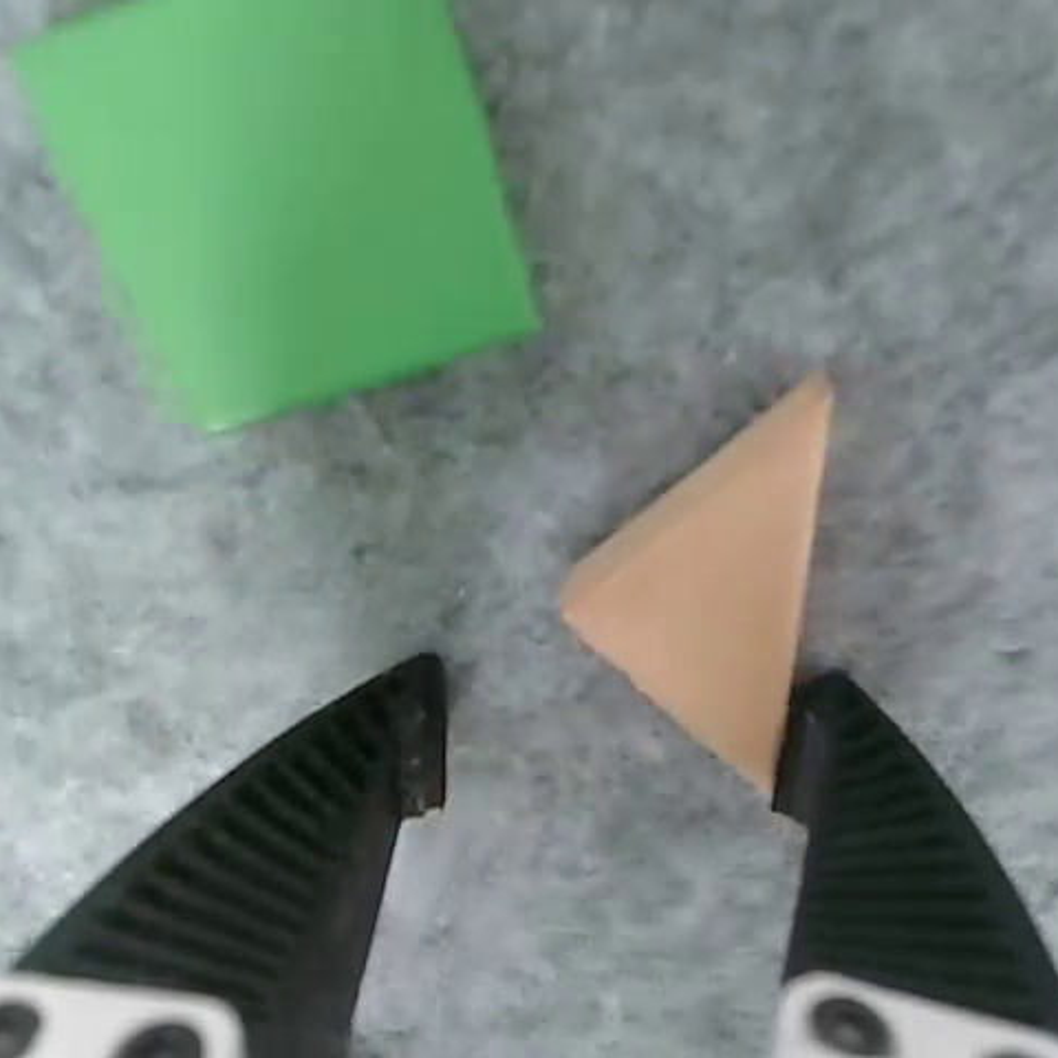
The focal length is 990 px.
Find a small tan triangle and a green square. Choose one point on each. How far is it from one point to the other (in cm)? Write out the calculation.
Small tan triangle: pixel (710, 585), depth ~ 10.5 cm
Green square: pixel (281, 197), depth ~ 8.7 cm
Difference in the image plane ~ 5.4 cm
Depth difference = 10.5 - 8.7 = 1.8 cm
Distance = sqrt(difference in the image plane**2 + depth difference**2) = sqrt(5.4**2 + 1.8**2) = 5.7 cm
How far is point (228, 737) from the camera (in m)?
0.126
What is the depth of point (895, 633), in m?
0.116
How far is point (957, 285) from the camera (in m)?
0.097
